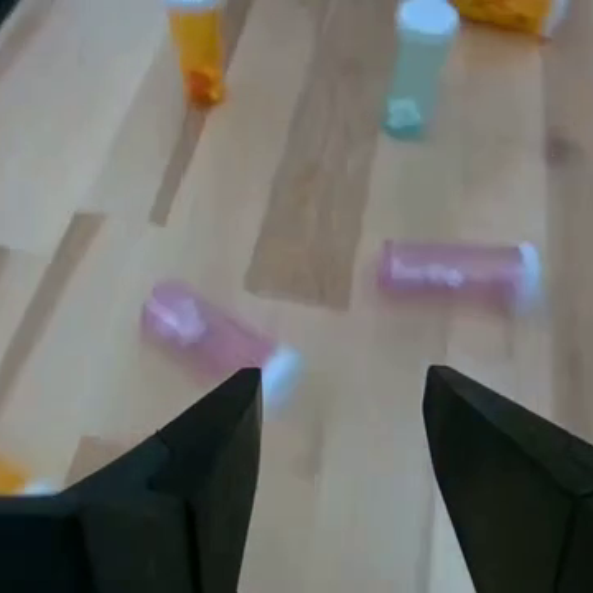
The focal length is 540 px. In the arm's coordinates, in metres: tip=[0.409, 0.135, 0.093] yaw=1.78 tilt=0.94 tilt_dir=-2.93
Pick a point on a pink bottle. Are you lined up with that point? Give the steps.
Pink bottle: pixel (186, 323)
Where the gripper would land if it went straight down: (327, 500)
Offset right in the picture ≈ -0.058 m
Offset up in the picture ≈ 0.070 m
Picture right, in the arm's axes = (cos(yaw), sin(yaw)) = (cos(1.78), sin(1.78)) = (-0.208, 0.978)
Picture up, in the arm's axes = (-sin(yaw), cos(yaw)) = (-0.978, -0.208)
Move = offset right · picture right + offset up · picture up = -0.058 · (-0.208, 0.978) + 0.070 · (-0.978, -0.208) = (-0.056, -0.071) m
Target = tip + move = (0.409, 0.135) + (-0.056, -0.071) = (0.353, 0.064) m
Length of the move = √((-0.056)² + (-0.071)²) = 0.090 m
Lined up (within 0.02 m)? 0.090 ≥ 0.02, so no
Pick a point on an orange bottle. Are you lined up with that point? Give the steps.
Orange bottle: pixel (198, 63)
Where the gripper would land if it went straight down: (327, 500)
Offset right in the picture ≈ -0.061 m
Offset up in the picture ≈ 0.200 m
Picture right, in the arm's axes = (cos(yaw), sin(yaw)) = (cos(1.78), sin(1.78)) = (-0.208, 0.978)
Picture up, in the arm's axes = (-sin(yaw), cos(yaw)) = (-0.978, -0.208)
Move = offset right · picture right + offset up · picture up = -0.061 · (-0.208, 0.978) + 0.200 · (-0.978, -0.208) = (-0.183, -0.101) m
Target = tip + move = (0.409, 0.135) + (-0.183, -0.101) = (0.226, 0.034) m
Length of the move = √((-0.183)² + (-0.101)²) = 0.209 m
Lined up (within 0.02 m)? 0.209 ≥ 0.02, so no
